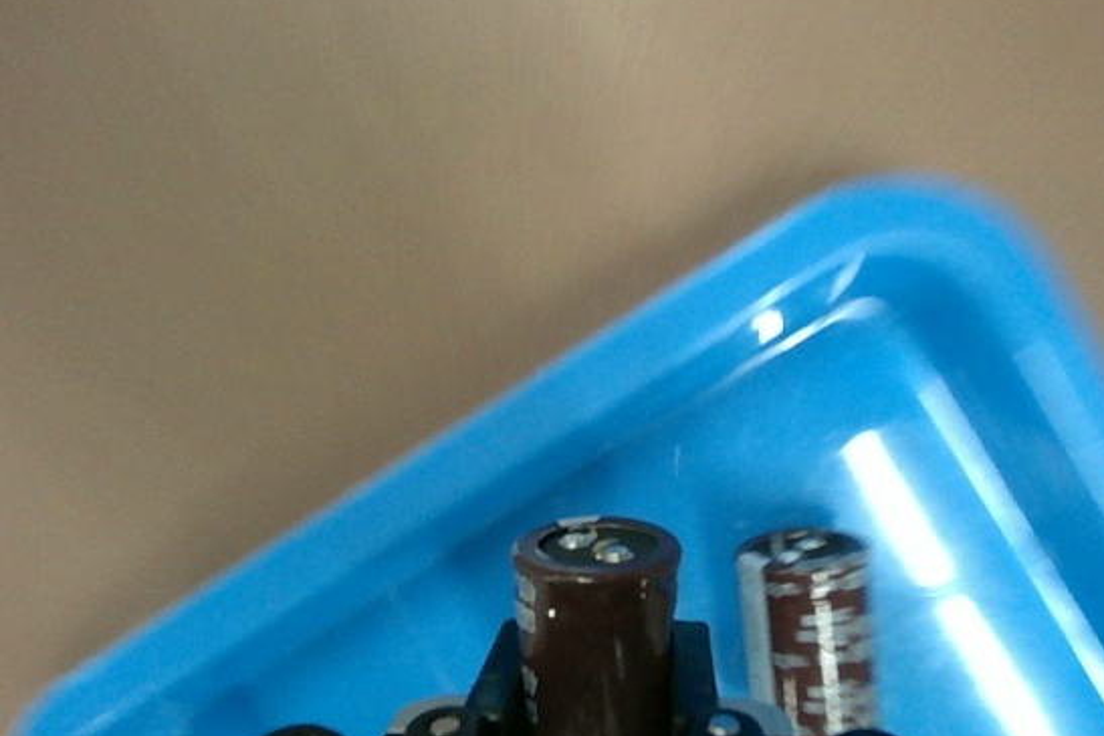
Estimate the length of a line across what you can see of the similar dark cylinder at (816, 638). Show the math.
True size ≈ 2.7 cm
Endpoints: (747, 644), (872, 634)
Size in pixels = √((872 - 747)² + (644 - 634)²) = 125 px
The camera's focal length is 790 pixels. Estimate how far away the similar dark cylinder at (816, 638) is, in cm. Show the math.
Depth = focal length · true size / size in pixels = 790 · 2.7 / 125 = 17.1 cm
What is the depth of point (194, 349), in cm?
19.7
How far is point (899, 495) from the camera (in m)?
0.192
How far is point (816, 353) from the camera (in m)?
0.189
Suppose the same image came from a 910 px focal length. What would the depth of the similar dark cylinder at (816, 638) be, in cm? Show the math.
Depth = focal length · true size / size in pixels = 910 · 2.7 / 125 = 19.7 cm
